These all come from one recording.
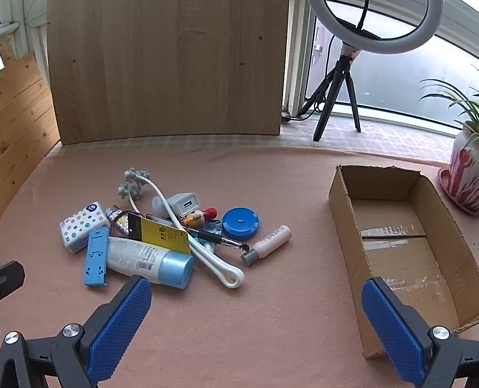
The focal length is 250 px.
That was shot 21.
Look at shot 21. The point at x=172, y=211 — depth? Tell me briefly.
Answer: Estimated at 32.3 centimetres.
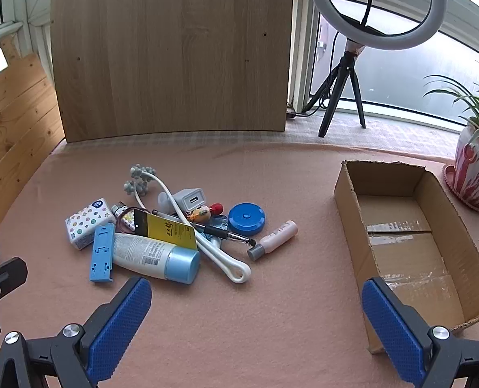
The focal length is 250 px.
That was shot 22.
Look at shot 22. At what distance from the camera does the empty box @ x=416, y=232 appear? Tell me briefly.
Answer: 30.8 centimetres from the camera.
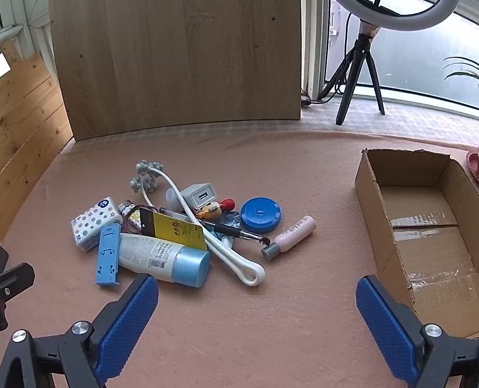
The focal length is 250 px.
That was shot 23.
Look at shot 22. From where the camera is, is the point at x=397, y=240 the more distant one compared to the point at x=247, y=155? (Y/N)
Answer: N
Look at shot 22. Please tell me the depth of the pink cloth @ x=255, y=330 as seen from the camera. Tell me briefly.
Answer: Roughly 23.6 centimetres from the viewpoint.
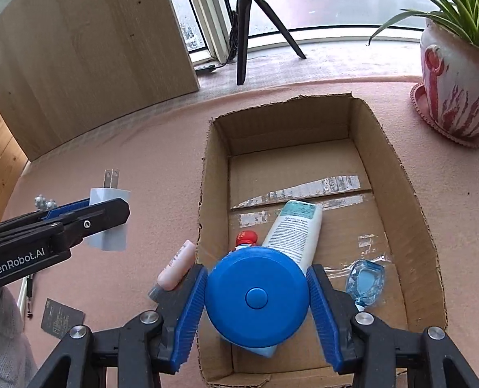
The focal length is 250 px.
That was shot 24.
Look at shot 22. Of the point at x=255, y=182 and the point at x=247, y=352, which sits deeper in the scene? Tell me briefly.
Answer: The point at x=255, y=182 is further away.
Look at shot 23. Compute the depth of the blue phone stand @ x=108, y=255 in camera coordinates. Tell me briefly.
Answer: It's roughly 27.2 centimetres from the lens.
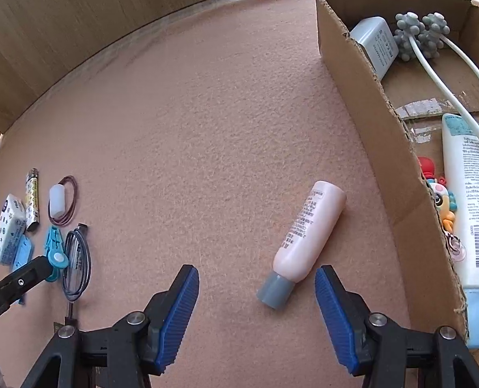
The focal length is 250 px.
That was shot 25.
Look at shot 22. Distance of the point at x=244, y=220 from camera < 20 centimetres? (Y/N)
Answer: N
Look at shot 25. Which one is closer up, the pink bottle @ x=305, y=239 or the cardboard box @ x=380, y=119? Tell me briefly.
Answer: The cardboard box is closer to the camera.
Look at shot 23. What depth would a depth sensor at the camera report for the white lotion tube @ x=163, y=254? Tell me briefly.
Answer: 25.8 centimetres.
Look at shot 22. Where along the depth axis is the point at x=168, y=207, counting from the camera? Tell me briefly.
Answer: 33.3 centimetres.
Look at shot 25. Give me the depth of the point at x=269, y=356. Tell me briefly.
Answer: I'd say 12.1 centimetres.
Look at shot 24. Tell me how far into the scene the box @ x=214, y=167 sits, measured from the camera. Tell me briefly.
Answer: Maybe 25.0 centimetres.
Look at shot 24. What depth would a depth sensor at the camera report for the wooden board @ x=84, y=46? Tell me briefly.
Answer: It's roughly 35.2 centimetres from the lens.
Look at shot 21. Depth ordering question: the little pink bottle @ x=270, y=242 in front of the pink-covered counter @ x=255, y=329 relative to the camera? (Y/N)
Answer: N
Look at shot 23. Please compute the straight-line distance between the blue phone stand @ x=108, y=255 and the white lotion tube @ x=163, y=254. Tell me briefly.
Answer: It comes to 8.2 centimetres.
